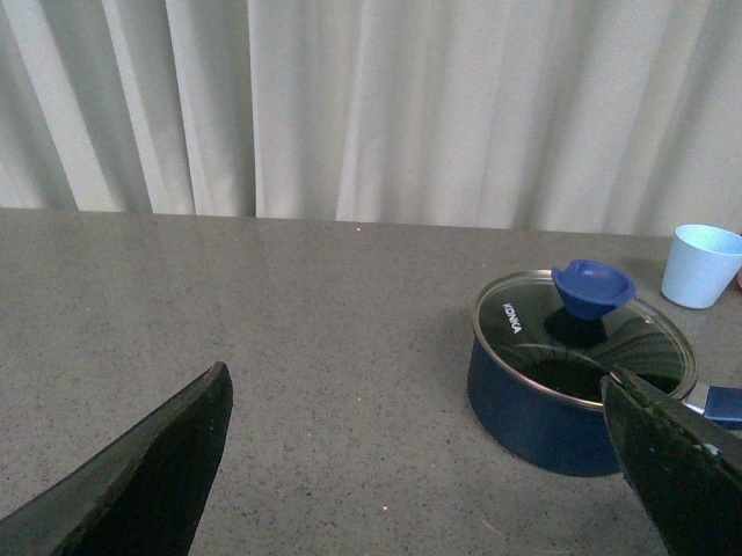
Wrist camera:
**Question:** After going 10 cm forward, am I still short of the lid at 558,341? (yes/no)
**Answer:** yes

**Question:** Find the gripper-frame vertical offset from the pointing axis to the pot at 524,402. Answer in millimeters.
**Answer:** down by 168 mm

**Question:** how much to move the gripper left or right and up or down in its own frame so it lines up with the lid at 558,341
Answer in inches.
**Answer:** right by 5.4 in and down by 5.8 in

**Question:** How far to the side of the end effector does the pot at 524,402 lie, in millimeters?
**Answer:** right by 102 mm

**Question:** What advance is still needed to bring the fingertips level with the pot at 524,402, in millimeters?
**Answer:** 166 mm

